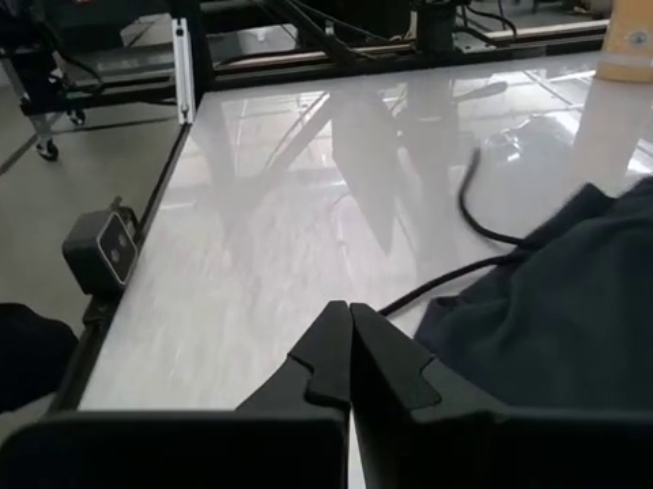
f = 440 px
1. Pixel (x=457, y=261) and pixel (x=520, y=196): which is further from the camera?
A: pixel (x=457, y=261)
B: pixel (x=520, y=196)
B
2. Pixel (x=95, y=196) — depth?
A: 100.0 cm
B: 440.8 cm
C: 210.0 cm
C
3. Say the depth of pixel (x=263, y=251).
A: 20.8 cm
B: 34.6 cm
B
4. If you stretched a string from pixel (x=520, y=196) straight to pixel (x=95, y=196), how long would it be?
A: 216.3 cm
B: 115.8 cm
A
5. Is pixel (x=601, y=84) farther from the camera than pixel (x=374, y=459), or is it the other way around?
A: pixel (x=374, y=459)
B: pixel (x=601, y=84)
B
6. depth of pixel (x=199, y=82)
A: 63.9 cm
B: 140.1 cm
A
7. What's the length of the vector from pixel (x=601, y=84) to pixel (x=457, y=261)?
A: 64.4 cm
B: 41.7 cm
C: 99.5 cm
B
